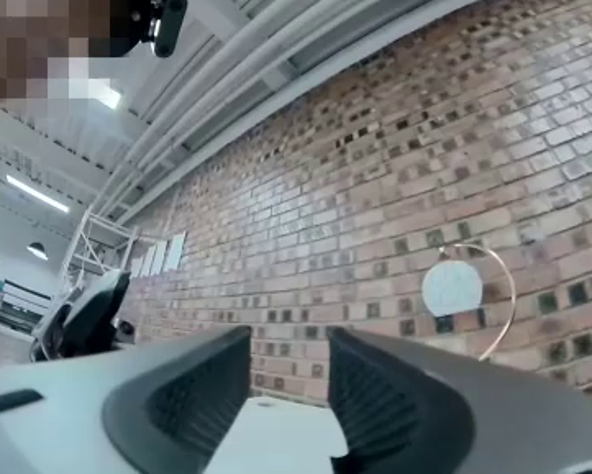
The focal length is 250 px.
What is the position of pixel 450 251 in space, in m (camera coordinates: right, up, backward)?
(0.434, -0.052, -0.639)

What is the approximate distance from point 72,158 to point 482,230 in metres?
4.460

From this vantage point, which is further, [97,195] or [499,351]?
[97,195]

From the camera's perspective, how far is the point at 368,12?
133.0 cm

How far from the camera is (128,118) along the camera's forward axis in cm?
216.7

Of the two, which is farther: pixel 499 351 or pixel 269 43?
pixel 269 43

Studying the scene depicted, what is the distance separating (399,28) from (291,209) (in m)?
1.209

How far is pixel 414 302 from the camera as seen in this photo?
66.2 centimetres

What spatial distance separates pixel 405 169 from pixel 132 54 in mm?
2432

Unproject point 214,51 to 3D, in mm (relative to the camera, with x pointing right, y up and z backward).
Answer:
(-687, 1513, -1633)

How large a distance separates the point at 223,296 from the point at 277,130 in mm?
1029

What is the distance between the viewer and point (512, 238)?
0.535 meters

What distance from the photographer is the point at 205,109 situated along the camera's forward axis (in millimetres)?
1752

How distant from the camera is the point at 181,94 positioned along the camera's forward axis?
1.616 m

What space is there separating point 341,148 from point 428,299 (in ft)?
2.501

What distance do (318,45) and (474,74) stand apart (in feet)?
4.509

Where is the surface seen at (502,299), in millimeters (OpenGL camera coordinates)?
(511, -171, -515)

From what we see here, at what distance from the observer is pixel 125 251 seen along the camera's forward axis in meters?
2.449

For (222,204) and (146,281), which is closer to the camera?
(222,204)

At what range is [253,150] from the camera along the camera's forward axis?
1.562 m

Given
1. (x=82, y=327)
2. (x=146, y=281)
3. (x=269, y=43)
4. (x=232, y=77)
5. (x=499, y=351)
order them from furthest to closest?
(x=146, y=281) > (x=232, y=77) > (x=269, y=43) > (x=499, y=351) > (x=82, y=327)

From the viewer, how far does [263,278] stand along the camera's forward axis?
42.30 inches

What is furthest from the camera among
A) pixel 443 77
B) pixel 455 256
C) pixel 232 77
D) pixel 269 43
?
pixel 232 77
